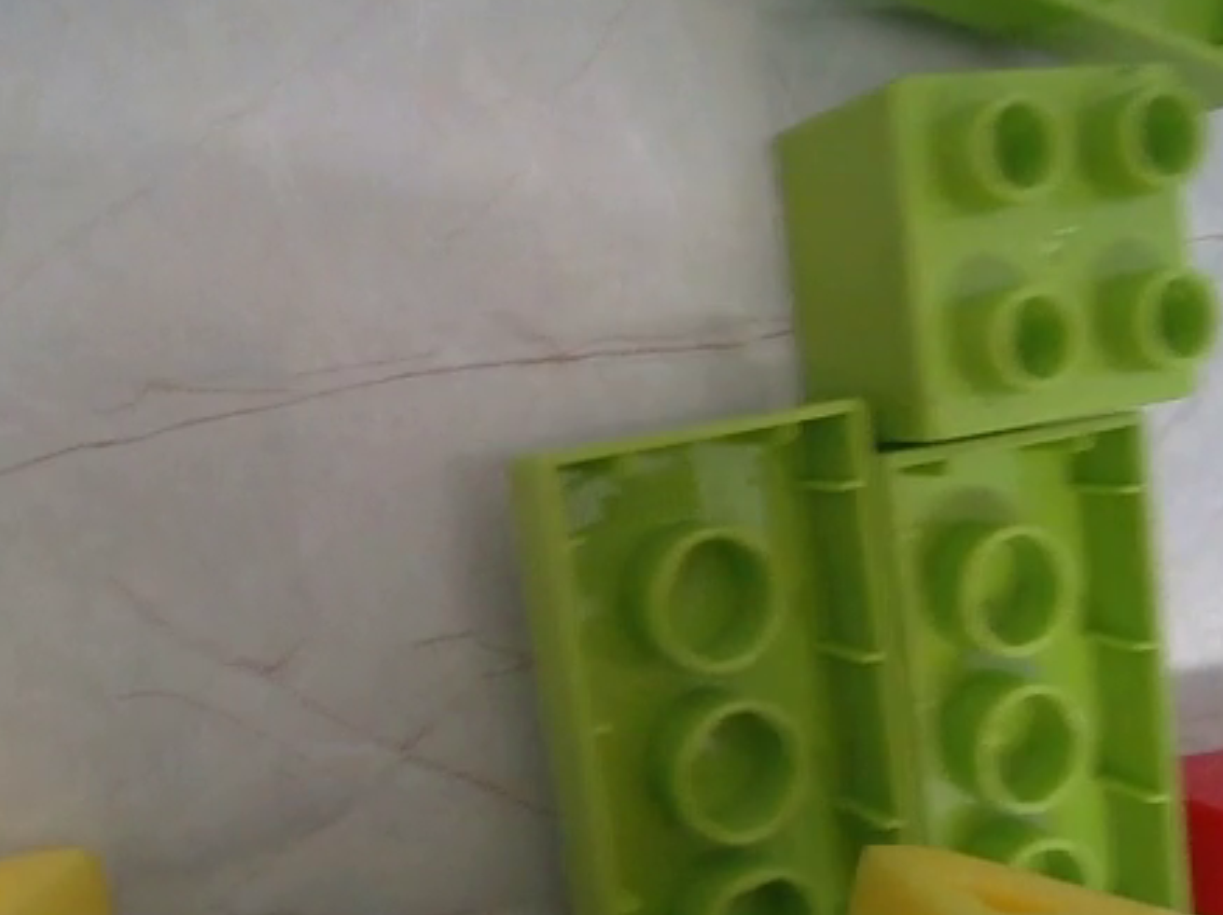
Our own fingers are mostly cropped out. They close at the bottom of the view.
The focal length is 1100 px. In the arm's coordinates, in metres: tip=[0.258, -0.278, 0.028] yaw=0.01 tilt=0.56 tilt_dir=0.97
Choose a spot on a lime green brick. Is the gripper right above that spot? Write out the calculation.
Lime green brick: pixel (712, 740)
Going straight down, the gripper lands at: (439, 863)
Offset right in the image ≈ 0.024 m
Offset up in the image ≈ 0.012 m
Image right, in the arm's axes = (cos(yaw), sin(yaw)) = (cos(0.01), sin(0.01)) = (1.000, 0.010)
Image up, in the arm's axes = (-sin(yaw), cos(yaw)) = (-0.010, 1.000)
Move = offset right × image right + offset up × image up = 0.024 × (1.000, 0.010) + 0.012 × (-0.010, 1.000) = (0.024, 0.012) m
Goal = tip + move = (0.258, -0.278) + (0.024, 0.012) = (0.282, -0.266) m
Length of the move = √(0.024² + 0.012²) = 0.027 m
Lined up (within 0.02 m)? 0.027 ≥ 0.02, so no
